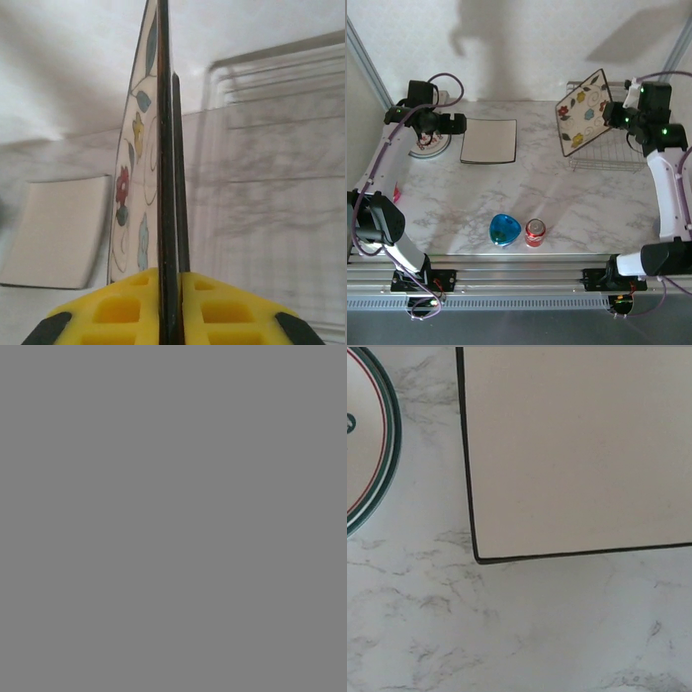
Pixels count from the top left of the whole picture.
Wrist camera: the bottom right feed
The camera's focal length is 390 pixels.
The distance from the fingertips to the plain square cream plate near (589, 427) is 264 millimeters.
